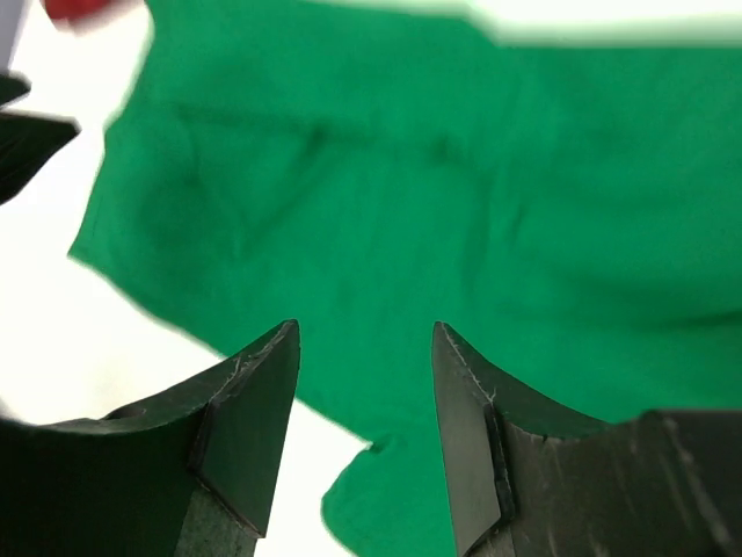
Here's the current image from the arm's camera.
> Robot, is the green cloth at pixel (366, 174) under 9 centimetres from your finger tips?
no
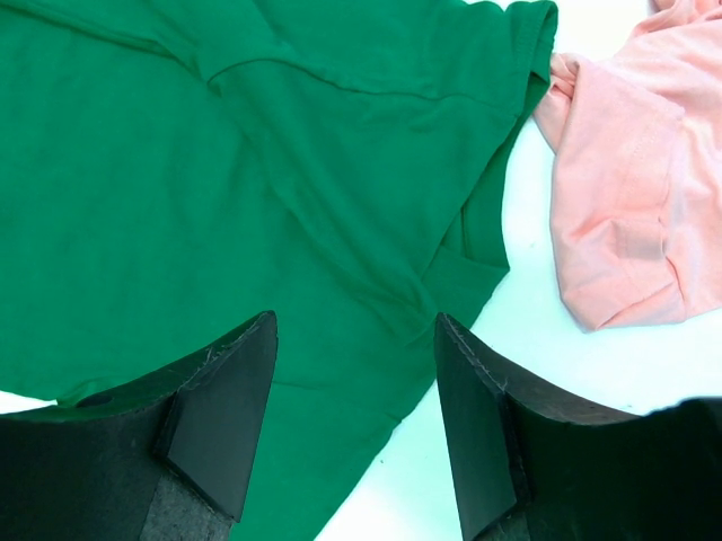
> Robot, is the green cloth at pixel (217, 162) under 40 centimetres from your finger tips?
yes
